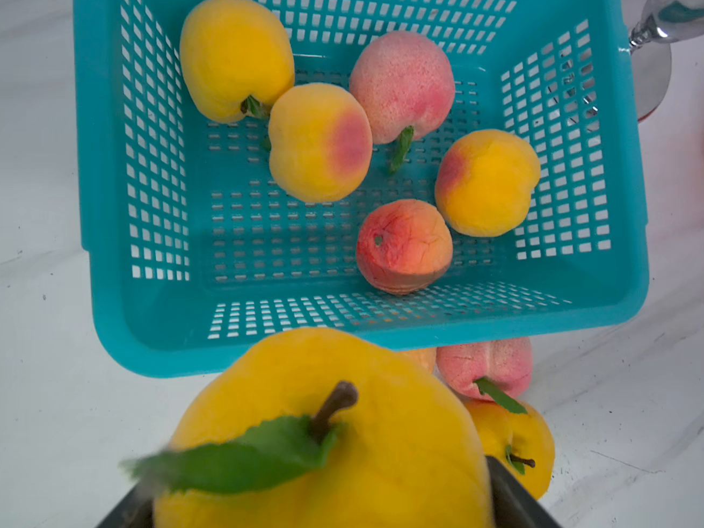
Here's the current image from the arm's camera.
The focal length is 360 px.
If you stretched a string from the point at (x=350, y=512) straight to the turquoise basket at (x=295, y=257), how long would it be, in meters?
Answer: approx. 0.239 meters
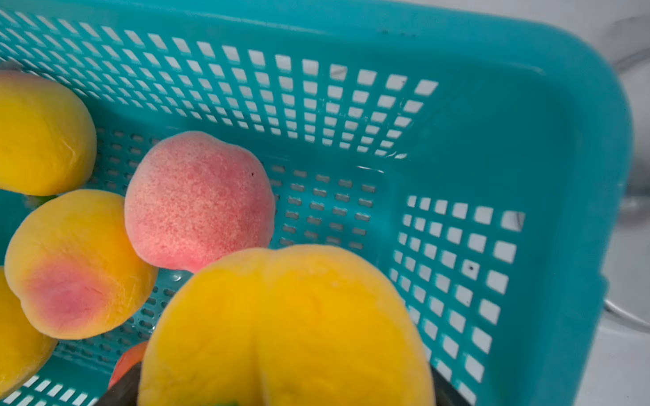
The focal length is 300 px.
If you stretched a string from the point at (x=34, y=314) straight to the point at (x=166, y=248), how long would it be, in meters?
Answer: approx. 0.080 meters
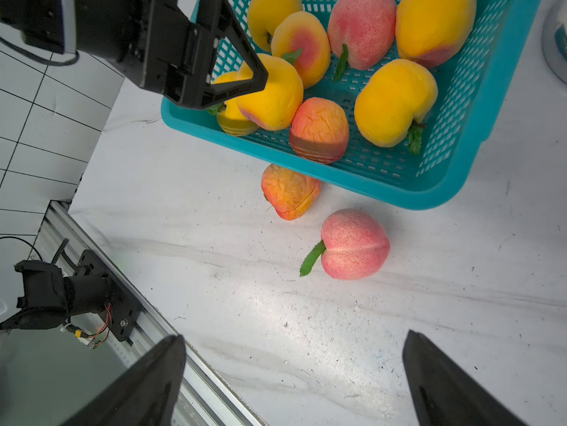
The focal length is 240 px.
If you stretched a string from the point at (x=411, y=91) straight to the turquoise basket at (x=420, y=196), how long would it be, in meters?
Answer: approx. 0.111 meters
